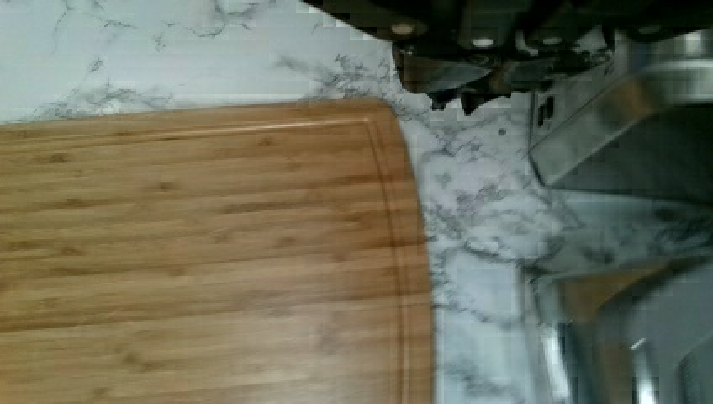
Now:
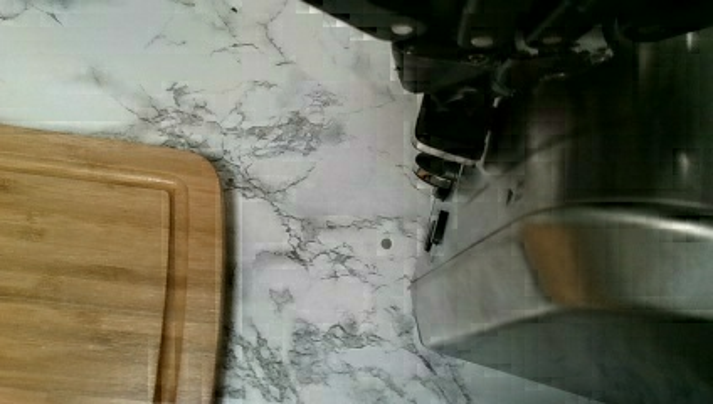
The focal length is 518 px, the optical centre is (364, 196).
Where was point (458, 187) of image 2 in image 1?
[557, 81]
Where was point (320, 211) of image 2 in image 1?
[454, 120]
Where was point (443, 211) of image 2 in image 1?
[548, 97]
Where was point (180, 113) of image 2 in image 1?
[348, 74]
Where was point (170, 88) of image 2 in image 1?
[336, 59]
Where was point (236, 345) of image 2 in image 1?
[424, 212]
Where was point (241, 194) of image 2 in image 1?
[401, 119]
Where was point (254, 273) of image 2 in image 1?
[424, 167]
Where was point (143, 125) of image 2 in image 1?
[328, 87]
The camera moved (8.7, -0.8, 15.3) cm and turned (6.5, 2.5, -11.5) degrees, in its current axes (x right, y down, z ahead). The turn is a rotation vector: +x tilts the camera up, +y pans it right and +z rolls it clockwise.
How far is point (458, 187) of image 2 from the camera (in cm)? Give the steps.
In image 1: (557, 81)
Lens distortion: small
Corrected for the turn = (557, 81) rotated by (-6.5, -2.5, 11.5) degrees = (542, 179)
Parallax in x = 542 - 458 = 84 px
Pixels from centre = 542 - 364 = 178 px
Depth = (focal length * move right - pixels from centre * move ahead) / parallax = (518 * 8.7 - 178 * 15.3) / 84 = (4506.6 - 2723.4) / 84 = 1783.2 / 84 = 21.2 cm
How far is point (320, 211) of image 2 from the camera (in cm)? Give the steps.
In image 1: (454, 120)
Lens distortion: small
Corrected for the turn = (454, 120) rotated by (-6.5, -2.5, 11.5) degrees = (438, 196)
Parallax in x = 438 - 320 = 118 px
Pixels from centre = 438 - 364 = 74 px
Depth = (focal length * move right - pixels from centre * move ahead) / parallax = (518 * 8.7 - 74 * 15.3) / 118 = (4506.6 - 1132.2) / 118 = 3374.4 / 118 = 28.6 cm
